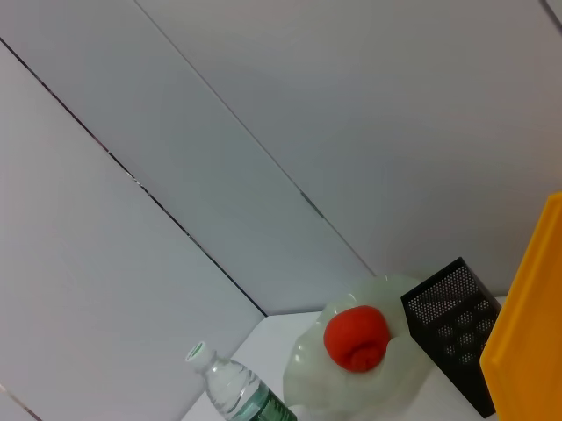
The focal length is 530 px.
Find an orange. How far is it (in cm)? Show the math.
Position in the image: (356, 335)
Opposite edges: (328, 353), (387, 326)
Apparent size = sqrt((387 - 328)^2 + (353 - 326)^2) = 65 px
Physical size: about 8.3 cm
Depth = focal length * physical size / apparent size = 530 * 8.3 / 65 = 67.7 cm
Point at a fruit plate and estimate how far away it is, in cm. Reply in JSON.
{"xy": [303, 381], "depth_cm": 69.1}
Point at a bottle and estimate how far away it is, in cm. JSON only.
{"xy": [233, 389], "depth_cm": 61.6}
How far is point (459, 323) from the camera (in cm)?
45.3
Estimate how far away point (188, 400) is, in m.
1.02
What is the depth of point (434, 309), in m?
0.52
